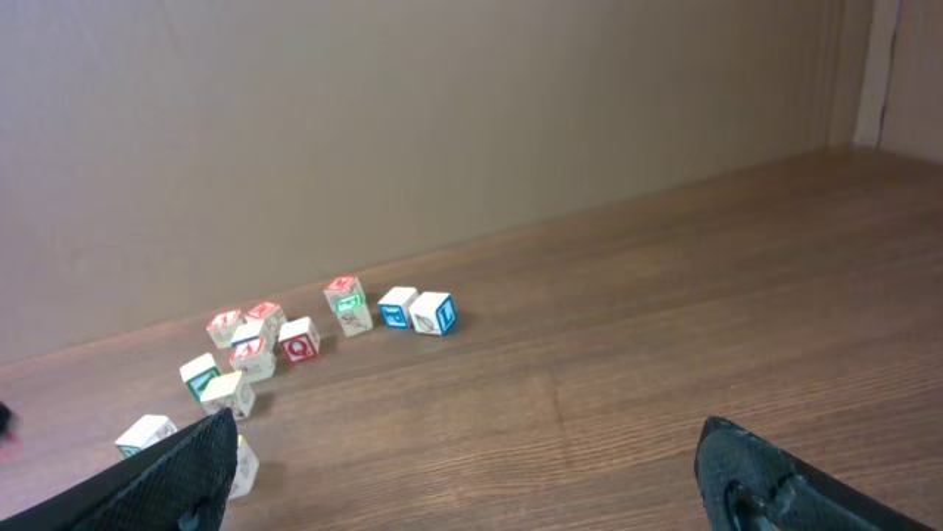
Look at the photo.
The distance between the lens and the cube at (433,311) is 45 centimeters.
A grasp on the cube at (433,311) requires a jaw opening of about 4 centimeters.
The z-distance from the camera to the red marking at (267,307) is 53 centimeters.
